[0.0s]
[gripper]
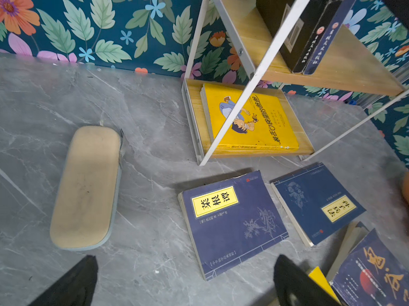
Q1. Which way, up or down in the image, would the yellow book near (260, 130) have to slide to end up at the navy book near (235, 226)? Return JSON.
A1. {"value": "down"}

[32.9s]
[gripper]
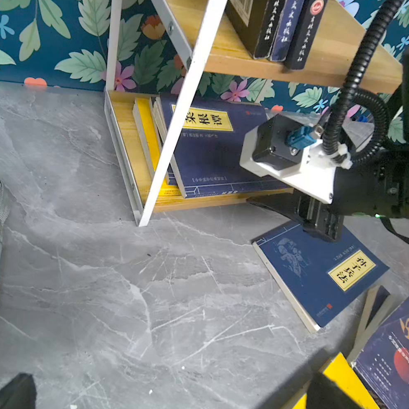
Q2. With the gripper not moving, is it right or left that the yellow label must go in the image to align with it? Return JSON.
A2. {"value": "left"}

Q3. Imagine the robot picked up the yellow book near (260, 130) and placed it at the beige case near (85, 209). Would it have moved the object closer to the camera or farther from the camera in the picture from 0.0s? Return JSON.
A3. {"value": "closer"}

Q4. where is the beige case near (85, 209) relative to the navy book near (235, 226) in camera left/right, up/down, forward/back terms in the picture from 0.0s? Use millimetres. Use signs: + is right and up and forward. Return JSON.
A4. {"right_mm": -218, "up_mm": 47, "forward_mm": -80}

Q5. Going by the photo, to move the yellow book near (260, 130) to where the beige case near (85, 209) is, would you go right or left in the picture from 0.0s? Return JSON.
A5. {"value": "left"}

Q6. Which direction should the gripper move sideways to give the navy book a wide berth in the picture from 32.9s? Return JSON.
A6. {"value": "left"}

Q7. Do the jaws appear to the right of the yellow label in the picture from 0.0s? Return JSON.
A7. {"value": false}

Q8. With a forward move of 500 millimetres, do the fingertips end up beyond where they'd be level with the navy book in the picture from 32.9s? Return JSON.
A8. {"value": true}

